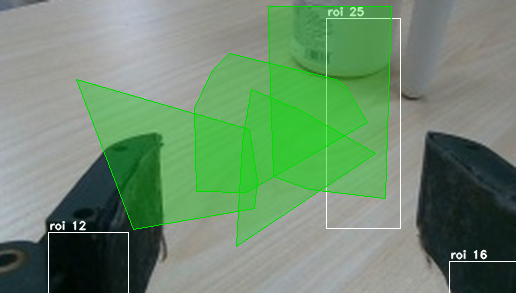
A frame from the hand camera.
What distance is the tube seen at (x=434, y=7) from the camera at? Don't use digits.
twenty-five centimetres
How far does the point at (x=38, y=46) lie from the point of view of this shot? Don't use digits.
thirty-five centimetres
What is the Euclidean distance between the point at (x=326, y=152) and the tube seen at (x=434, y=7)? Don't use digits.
ten centimetres
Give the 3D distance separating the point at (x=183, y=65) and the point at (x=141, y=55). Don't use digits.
four centimetres
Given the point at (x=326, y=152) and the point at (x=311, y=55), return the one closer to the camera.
the point at (x=326, y=152)
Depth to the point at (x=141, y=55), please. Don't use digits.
thirty-four centimetres
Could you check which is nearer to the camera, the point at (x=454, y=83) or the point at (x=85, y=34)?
the point at (x=454, y=83)
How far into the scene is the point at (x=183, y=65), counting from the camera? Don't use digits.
thirty-three centimetres
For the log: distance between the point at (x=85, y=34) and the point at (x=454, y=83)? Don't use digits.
twenty-eight centimetres
